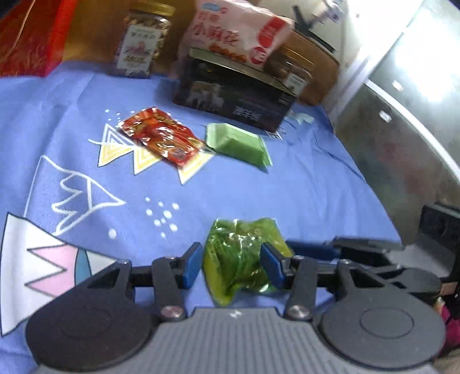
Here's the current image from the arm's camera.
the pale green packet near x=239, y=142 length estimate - 9.2 centimetres
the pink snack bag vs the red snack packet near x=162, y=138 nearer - The red snack packet
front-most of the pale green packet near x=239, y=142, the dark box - The pale green packet
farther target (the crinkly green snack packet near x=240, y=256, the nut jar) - The nut jar
